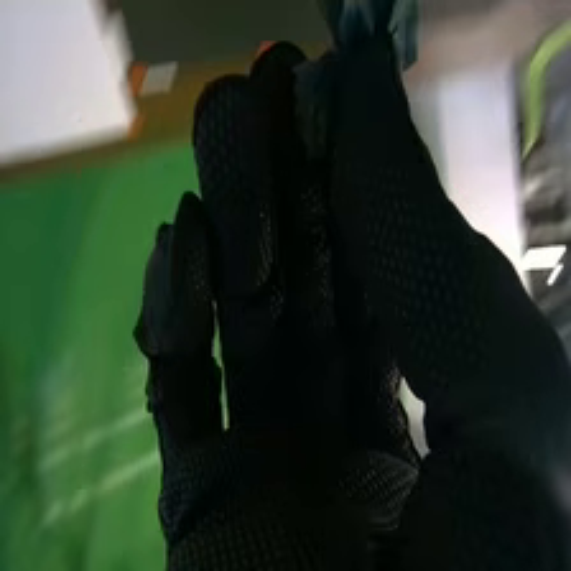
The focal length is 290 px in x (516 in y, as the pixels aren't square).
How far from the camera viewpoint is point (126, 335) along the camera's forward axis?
1.382 feet

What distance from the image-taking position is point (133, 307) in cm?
42.2

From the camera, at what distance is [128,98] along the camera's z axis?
0.278 m

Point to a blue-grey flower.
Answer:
(370, 19)
